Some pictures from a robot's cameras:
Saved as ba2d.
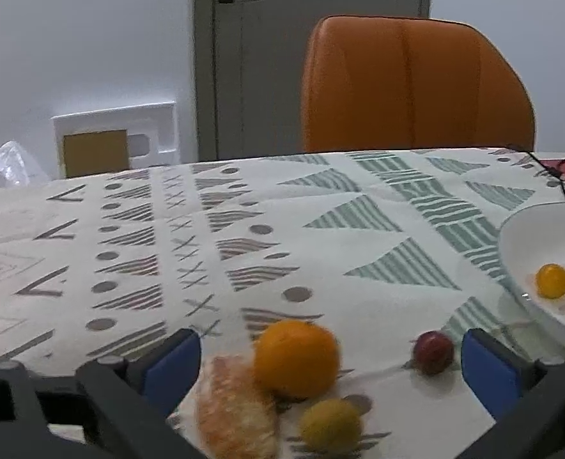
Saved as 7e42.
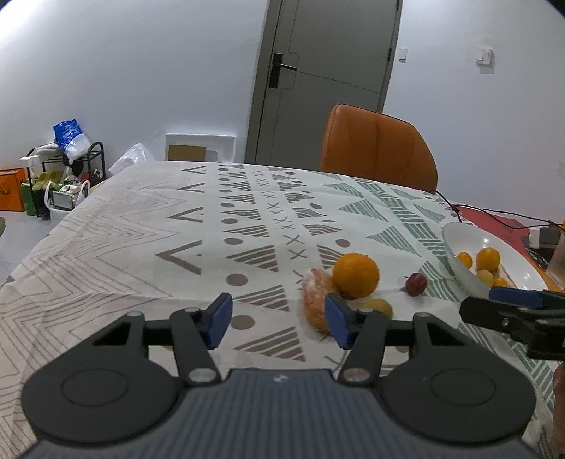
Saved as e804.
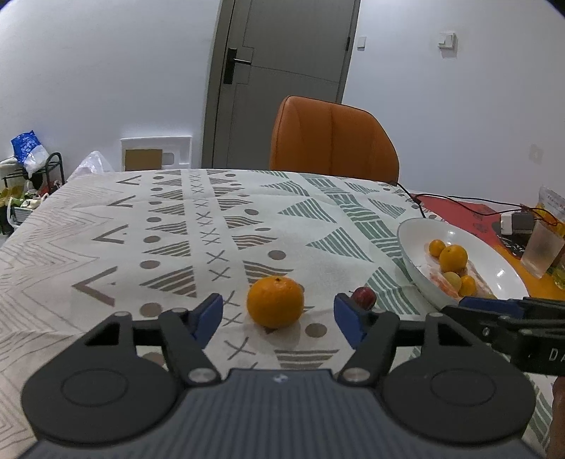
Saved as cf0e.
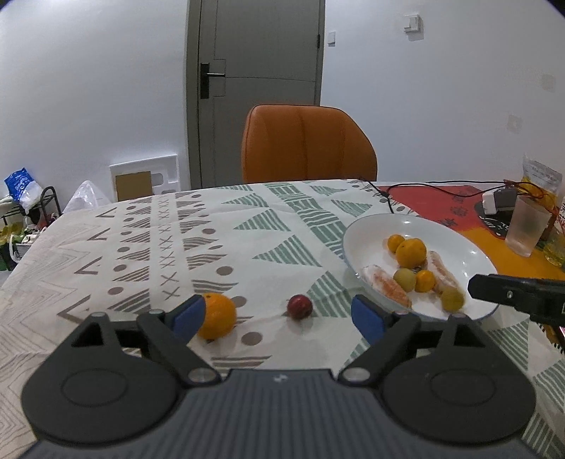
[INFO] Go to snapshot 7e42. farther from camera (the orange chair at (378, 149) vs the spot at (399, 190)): orange chair at (378, 149)
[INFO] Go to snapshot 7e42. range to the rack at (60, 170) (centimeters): 130.0
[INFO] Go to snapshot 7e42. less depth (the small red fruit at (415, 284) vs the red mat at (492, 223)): small red fruit
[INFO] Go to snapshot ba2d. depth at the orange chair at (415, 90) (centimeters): 81.2
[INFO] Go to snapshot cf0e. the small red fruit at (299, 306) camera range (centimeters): 22.6
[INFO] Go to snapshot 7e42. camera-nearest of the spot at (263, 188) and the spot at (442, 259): spot at (442, 259)
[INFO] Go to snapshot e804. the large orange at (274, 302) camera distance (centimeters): 18.1
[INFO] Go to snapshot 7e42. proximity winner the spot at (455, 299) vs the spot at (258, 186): spot at (455, 299)
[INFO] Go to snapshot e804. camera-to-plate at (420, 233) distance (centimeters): 31.5
